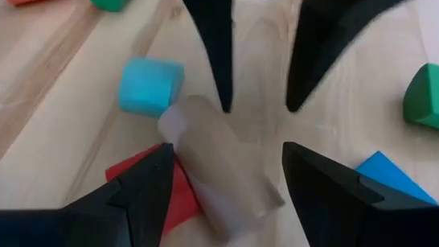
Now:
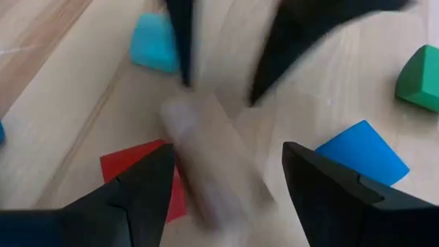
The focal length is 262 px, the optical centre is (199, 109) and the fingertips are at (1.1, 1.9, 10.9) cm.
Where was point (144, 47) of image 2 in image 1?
[133, 93]
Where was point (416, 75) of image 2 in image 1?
[424, 95]
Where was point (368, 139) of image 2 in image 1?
[385, 171]
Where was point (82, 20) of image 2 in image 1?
[68, 71]
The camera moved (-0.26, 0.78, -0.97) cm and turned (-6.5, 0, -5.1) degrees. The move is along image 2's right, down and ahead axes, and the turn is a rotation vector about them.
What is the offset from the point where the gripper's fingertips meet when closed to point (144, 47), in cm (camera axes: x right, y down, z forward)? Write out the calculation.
In image 1: (133, 93)
Lens distortion: small
With the camera's turn undone = (133, 93) rotated by (6.5, 0, 5.1) degrees = (135, 57)
Disparity in y = 57 − 47 = 10 px
Pixels from centre = 57 − 109 = -52 px
Depth = (focal length × move down − pixels from centre × move ahead) / disparity = (262 × 0.78 − (-52) × (-0.97)) / 10 = (204.36 − 50.44) / 10 = 153.92 / 10 = 15.4 cm
Right of the camera = (x − centre x) × depth / focal length = (144 − 199) × 15.4 / 262 = -3.2 cm
Down from the camera = (y − centre y) × depth / focal length = (47 − 109) × 15.4 / 262 = -3.6 cm
Offset = (right, down, depth) − fingertips = (-3.2, -3.6, 15.4) − (1.1, 1.9, 10.9) = (-4.3, -5.5, 4.5) cm
Is that point where the fingertips would close? no
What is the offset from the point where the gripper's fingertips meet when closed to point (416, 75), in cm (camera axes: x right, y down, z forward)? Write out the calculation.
In image 1: (424, 95)
Lens distortion: small, but the point shifts too little to triangulate reliably
Estimated depth ≈ 15.1 cm
Right of the camera = (x − centre x) × depth / focal length = (416 − 199) × 15.1 / 262 = 12.5 cm
Down from the camera = (y − centre y) × depth / focal length = (75 − 109) × 15.1 / 262 = -2.0 cm
Offset = (right, down, depth) − fingertips = (12.5, -2.0, 15.1) − (1.1, 1.9, 10.9) = (11.4, -3.9, 4.2) cm
Is that point where the fingertips would close? no
